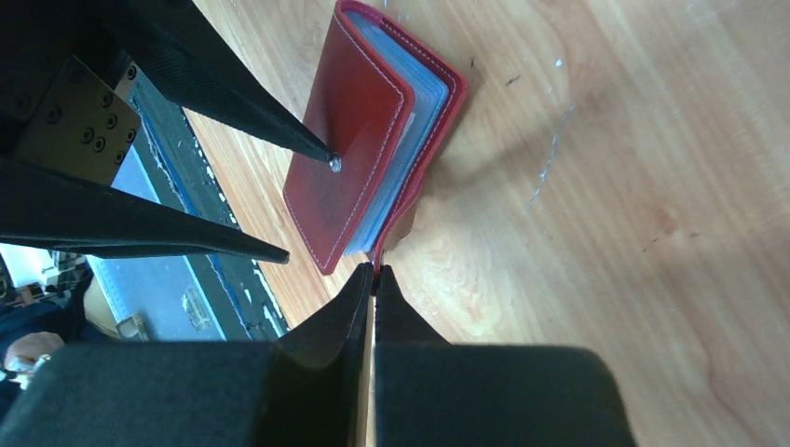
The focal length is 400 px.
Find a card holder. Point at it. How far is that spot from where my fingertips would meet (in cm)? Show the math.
Where the fingertips would meet: pixel (375, 274), depth ≈ 14.9 cm
Card holder: pixel (388, 95), depth ≈ 14.3 cm
Forward = object depth − fingertip depth = 14.3 − 14.9 = -0.6 cm
Right of the fingertips ≈ 0.5 cm
Down from the fingertips ≈ -6.5 cm
Distance = √(forward² + right² + down²) = √((-0.6)² + 0.5² + (-6.5)²) = 6.5 cm
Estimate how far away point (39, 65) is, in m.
0.113
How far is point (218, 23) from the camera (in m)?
0.262
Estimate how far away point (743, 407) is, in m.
0.130
